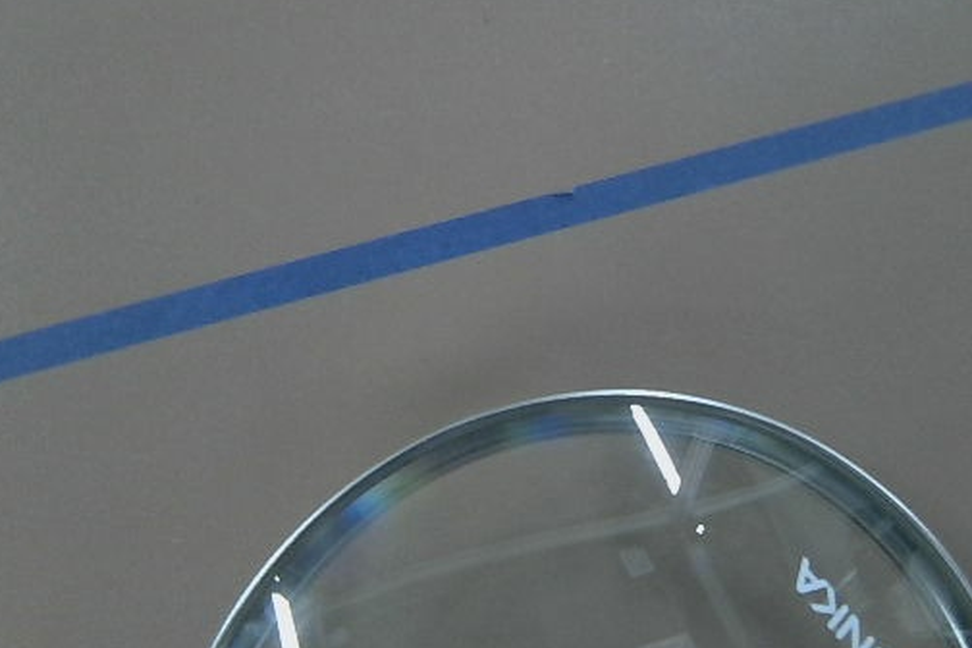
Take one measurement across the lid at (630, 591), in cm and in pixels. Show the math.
Physical size ≈ 16.2 cm
Endpoints: (247, 591), (969, 591)
Apparent size = 969 − 247 = 722 px
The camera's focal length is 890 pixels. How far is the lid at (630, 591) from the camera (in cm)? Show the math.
Depth = focal length × physical size / apparent size = 890 × 16.2 / 722 = 20.0 cm
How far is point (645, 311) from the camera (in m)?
0.230
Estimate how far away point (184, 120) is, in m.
0.228
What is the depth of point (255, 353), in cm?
21.9
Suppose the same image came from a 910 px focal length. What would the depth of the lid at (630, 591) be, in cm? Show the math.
Depth = focal length × physical size / apparent size = 910 × 16.2 / 722 = 20.4 cm
